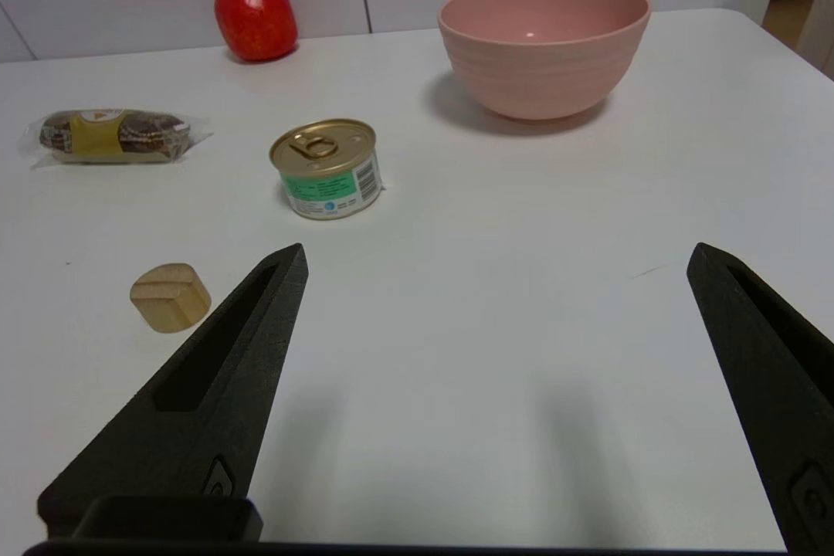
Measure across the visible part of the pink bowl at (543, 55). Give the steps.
Physical span ≈ 12.7 cm
Edge pixels: (450, 60), (632, 60)
Span in the image = 632 − 450 = 182 px
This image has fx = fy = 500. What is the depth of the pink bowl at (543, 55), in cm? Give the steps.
Depth = focal length × physical span / span in the image = 500 × 12.7 / 182 = 34.9 cm
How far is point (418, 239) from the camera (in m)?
0.296
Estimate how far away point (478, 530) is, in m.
0.176
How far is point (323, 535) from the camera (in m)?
0.179
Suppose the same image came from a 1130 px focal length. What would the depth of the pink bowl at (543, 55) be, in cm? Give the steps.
Depth = focal length × physical span / span in the image = 1130 × 12.7 / 182 = 78.9 cm
